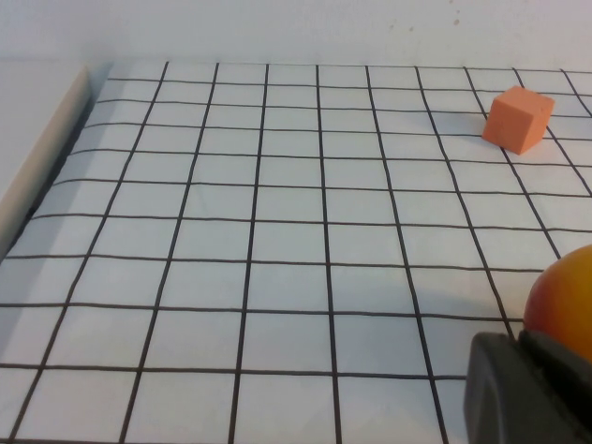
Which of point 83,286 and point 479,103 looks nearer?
point 83,286

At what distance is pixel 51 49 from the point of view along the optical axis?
57.1 centimetres

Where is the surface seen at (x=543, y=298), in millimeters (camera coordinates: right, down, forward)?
(114, 35, 264)

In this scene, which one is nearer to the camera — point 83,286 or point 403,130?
point 83,286

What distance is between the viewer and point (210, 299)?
33.6 centimetres

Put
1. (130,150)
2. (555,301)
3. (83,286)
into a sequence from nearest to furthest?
1. (555,301)
2. (83,286)
3. (130,150)

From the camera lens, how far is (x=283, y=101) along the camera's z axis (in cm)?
52.8

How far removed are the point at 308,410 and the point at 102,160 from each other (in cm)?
26.3

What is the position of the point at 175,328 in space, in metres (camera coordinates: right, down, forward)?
(-0.067, 0.059, 0.318)

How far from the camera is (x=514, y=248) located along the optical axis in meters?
0.380

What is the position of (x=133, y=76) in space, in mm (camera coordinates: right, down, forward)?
(-156, -140, 552)

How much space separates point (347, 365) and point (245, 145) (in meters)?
0.225

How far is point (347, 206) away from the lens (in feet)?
1.344

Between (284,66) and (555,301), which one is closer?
(555,301)

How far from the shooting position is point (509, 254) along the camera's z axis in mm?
375

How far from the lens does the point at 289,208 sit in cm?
40.5

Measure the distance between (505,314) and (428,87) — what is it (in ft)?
0.948

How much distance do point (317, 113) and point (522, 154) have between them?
0.579 ft

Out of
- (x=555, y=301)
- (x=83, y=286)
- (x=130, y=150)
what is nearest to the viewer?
(x=555, y=301)

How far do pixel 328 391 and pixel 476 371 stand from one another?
19.0 cm

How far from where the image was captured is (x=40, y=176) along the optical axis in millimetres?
456

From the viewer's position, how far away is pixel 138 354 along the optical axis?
30.4 cm

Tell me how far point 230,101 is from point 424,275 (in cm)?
26.0
